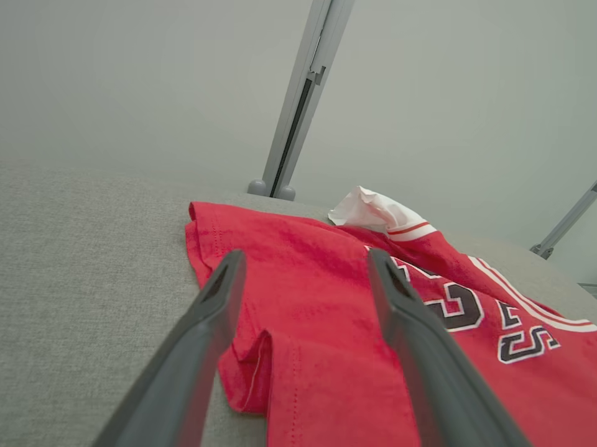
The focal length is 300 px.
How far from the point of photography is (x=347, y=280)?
26.2cm

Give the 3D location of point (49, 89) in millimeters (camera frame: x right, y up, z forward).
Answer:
(-419, 227, 524)

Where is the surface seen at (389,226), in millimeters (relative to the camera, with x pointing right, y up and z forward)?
(94, -3, 312)

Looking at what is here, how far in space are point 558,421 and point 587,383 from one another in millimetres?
57

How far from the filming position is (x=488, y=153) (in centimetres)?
78.9

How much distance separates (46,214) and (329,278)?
0.225 meters

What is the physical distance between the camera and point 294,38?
0.559 m

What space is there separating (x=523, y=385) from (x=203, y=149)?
624mm

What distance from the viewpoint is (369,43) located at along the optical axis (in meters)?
0.588

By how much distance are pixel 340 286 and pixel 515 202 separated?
93.1cm

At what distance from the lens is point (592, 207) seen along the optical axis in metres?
0.997

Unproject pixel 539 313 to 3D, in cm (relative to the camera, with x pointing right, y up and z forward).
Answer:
(24.9, -9.4, 29.5)

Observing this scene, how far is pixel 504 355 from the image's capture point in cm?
23.1

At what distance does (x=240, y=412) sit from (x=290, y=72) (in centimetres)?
58.3

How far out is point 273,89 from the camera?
0.602 meters

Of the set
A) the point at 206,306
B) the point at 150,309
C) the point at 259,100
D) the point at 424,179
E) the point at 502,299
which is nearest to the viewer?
the point at 206,306

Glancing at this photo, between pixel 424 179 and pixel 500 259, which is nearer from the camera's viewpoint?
pixel 500 259

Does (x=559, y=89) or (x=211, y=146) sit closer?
(x=211, y=146)

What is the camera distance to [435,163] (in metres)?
0.777

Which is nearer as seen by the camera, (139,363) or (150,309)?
(139,363)

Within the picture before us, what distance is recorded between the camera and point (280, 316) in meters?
0.207

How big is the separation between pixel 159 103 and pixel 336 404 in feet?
1.944

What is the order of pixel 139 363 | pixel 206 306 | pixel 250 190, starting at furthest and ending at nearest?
1. pixel 250 190
2. pixel 139 363
3. pixel 206 306
